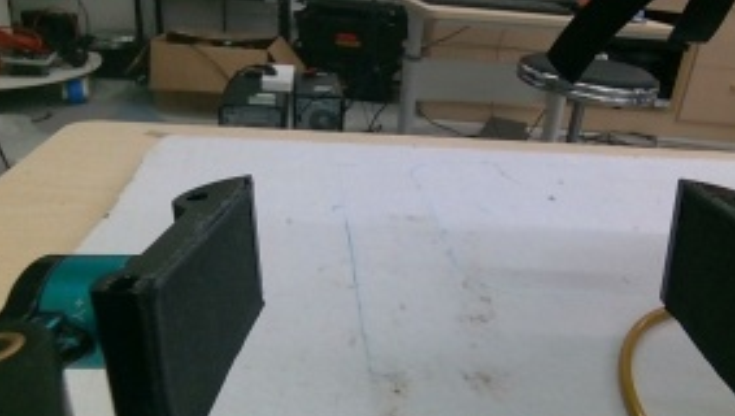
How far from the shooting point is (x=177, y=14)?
10.226ft

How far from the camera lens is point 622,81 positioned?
1167 millimetres

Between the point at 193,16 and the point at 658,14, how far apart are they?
241.6 cm

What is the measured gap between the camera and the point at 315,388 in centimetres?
22.5

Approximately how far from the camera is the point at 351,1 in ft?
8.948

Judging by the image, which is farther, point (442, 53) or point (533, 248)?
point (442, 53)

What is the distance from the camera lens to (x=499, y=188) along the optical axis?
1.315 feet

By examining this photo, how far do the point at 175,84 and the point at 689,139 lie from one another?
256.9 cm

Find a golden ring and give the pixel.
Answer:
(647,406)

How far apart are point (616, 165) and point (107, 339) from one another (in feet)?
1.542

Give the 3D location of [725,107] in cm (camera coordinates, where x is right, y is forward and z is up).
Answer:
(185.2, 275.2, 51.5)

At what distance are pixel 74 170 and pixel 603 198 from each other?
0.390 m

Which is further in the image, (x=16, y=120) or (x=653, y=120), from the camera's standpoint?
(x=653, y=120)

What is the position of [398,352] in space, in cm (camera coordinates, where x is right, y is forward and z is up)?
(1.4, 24.5, -6.2)

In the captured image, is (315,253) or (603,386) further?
(315,253)

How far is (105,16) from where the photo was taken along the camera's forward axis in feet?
9.888

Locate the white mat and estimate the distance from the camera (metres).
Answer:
(481, 250), 0.323 metres

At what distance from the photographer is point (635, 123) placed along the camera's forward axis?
282.1 centimetres

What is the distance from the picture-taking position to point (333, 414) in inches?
8.42
